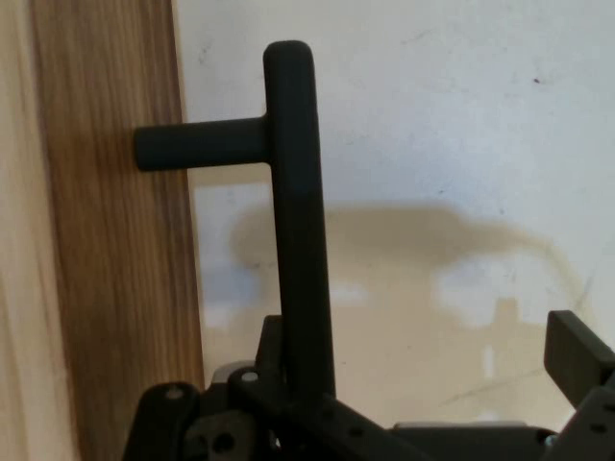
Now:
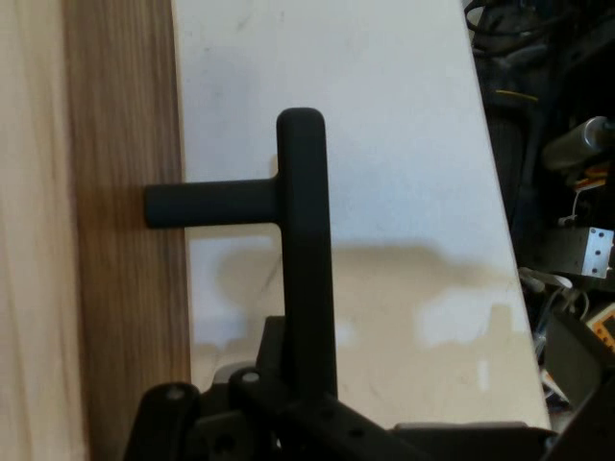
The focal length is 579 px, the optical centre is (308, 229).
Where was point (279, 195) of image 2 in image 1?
moved
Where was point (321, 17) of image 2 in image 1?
out of view
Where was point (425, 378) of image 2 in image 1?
out of view
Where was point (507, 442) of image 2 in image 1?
on the gripper
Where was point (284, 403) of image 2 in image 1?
on the gripper
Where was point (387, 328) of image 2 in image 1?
out of view
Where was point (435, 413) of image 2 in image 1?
out of view
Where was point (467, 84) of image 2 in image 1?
out of view
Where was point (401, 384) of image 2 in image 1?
out of view
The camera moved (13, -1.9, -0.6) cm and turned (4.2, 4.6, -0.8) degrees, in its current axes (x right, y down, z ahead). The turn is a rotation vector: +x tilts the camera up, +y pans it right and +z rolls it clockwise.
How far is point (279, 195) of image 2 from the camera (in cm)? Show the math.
Match in image 1: it moved, so can't triangulate
Estimated depth ≈ 16.1 cm
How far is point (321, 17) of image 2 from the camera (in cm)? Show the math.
Match in image 1: out of view, so can't triangulate
Estimated depth ≈ 24.0 cm
